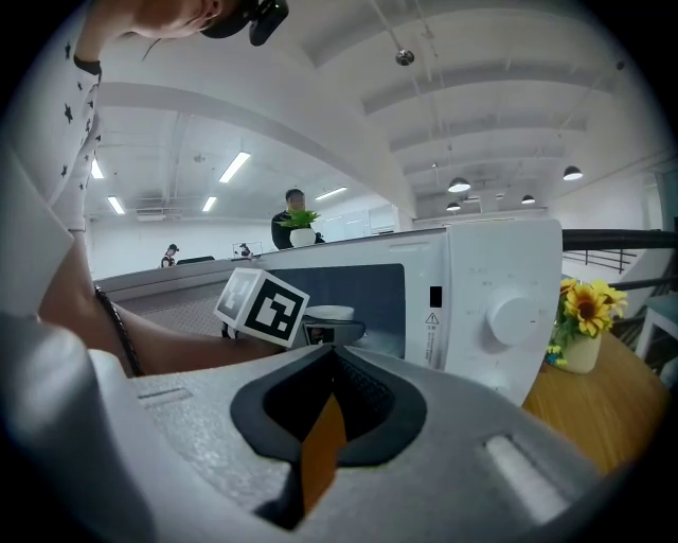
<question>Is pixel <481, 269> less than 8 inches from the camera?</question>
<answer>Yes.</answer>
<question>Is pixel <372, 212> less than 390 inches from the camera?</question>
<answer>Yes.</answer>
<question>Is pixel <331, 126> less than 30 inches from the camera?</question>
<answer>No.</answer>
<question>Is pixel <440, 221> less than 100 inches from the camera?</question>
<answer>No.</answer>
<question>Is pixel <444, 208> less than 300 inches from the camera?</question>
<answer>Yes.</answer>
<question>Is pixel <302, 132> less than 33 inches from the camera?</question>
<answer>No.</answer>
